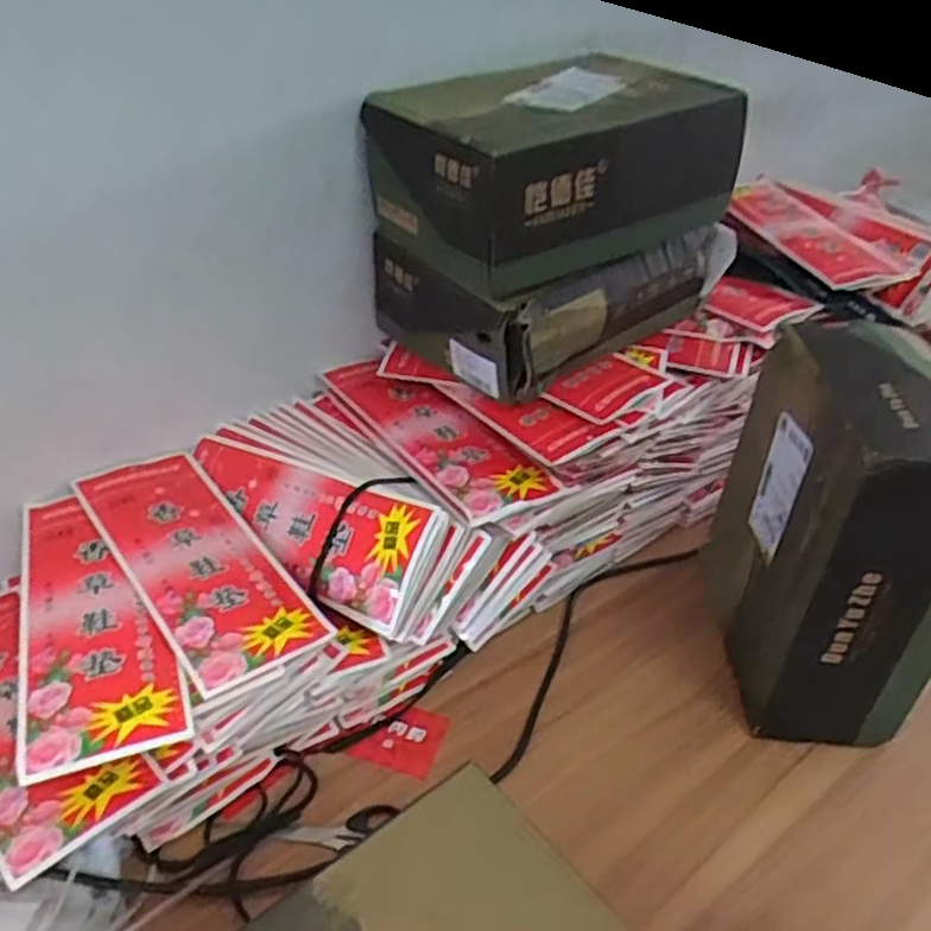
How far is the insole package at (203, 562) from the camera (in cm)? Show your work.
Edges: (141, 462), (271, 670)
Real size ≈ 21.9 cm
Apparent size = √((271 − 141)² + (670 − 462)²) = 245 px
Focal length ≈ 830 px
Depth = focal length × real size / apparent size = 830 × 21.9 / 245 = 74.2 cm
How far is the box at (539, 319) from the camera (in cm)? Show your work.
Edges: (373, 267), (734, 260)
Real size ≈ 39.4 cm
Apparent size = √((734 − 373)² + (267 − 260)²) = 361 px
Depth = focal length × real size / apparent size = 830 × 39.4 / 361 = 90.6 cm
